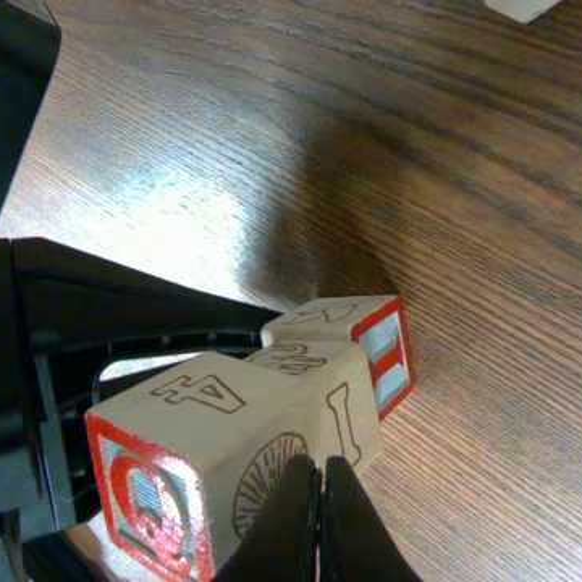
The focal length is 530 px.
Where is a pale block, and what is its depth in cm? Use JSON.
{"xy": [361, 320], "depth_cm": 13.7}
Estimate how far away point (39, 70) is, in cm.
7.7
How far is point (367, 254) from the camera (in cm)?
15.8
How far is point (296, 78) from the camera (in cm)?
15.7
